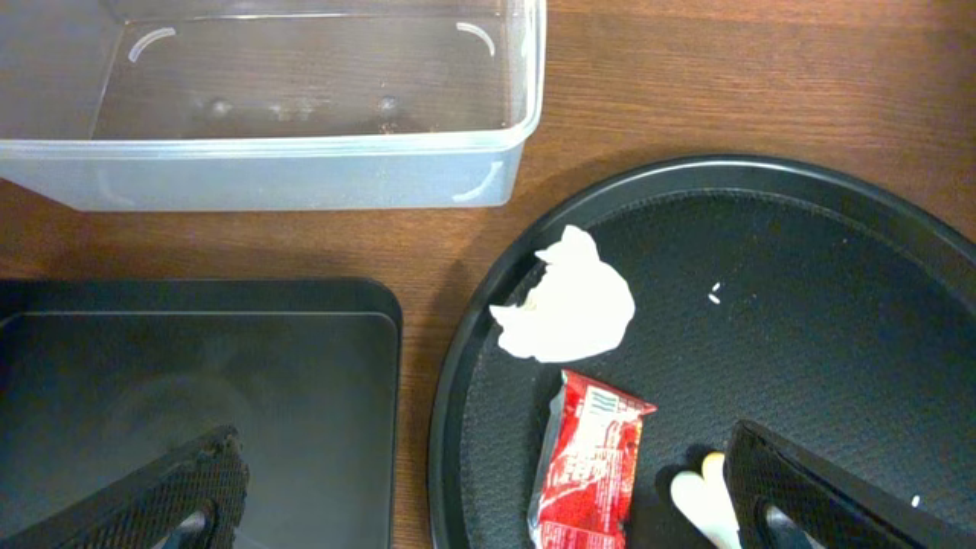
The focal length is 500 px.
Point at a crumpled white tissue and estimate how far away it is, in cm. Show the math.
Location: (568, 298)
Opposite edges: (511, 354), (612, 268)
Span in the image = sqrt((612 - 511)**2 + (354 - 268)**2) = 133 px
True span ~ 7.3 cm
Depth = focal length * true span / span in the image = 500 * 7.3 / 133 = 27.4 cm
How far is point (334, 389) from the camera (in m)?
0.289
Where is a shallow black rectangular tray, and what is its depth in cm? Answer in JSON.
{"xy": [183, 382], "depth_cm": 29.1}
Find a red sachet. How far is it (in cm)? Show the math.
Location: (592, 459)
Opposite edges: (541, 456), (635, 476)
Span in the image = sqrt((635 - 541)**2 + (476 - 456)**2) = 96 px
True span ~ 5.2 cm
Depth = focal length * true span / span in the image = 500 * 5.2 / 96 = 27.1 cm
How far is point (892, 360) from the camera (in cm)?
29.1
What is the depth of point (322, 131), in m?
0.346
